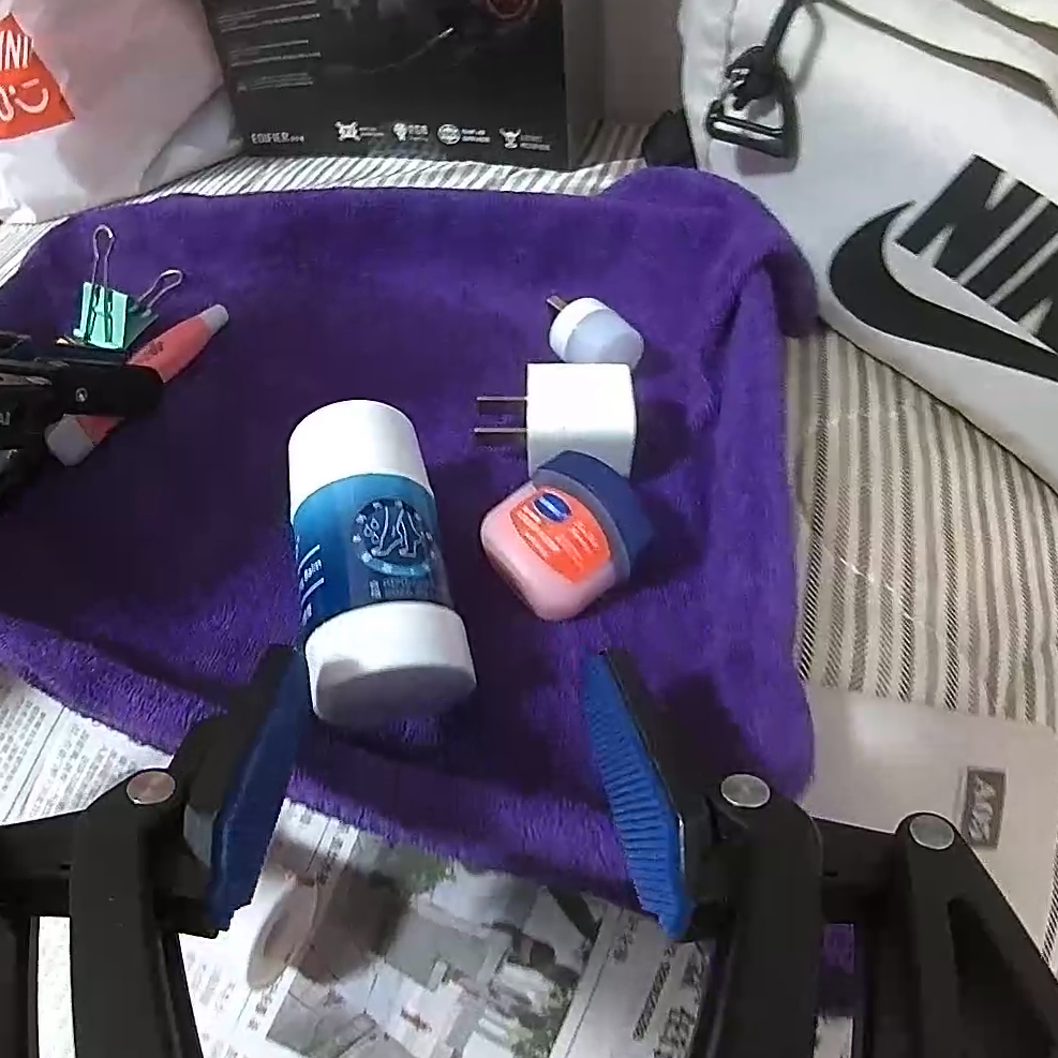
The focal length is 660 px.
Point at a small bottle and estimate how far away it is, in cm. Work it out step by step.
Position in the image: (569, 535)
Edge pixels: (509, 583), (629, 484)
Span in the image = √((629 − 509)² + (583 − 484)²) = 156 px
True span ≈ 3.8 cm
Distance = focal length × true span ÷ span in the image = 660 × 3.8 ÷ 156 = 16.1 cm
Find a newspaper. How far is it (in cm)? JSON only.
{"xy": [414, 1004], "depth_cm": 11.3}
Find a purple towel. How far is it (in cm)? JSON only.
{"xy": [408, 298], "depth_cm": 24.5}
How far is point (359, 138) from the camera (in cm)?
33.8
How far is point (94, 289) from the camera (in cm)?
25.3
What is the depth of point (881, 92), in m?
0.143
